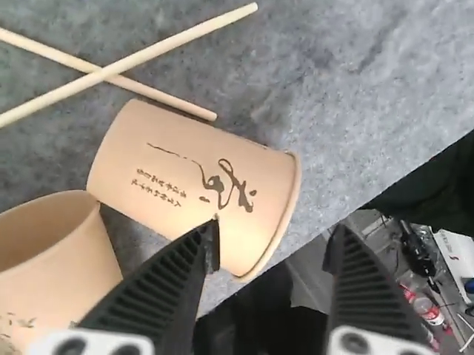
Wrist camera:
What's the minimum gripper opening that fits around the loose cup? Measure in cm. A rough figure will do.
6 centimetres
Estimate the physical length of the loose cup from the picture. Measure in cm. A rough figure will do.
9 centimetres
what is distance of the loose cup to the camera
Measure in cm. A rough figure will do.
14 centimetres
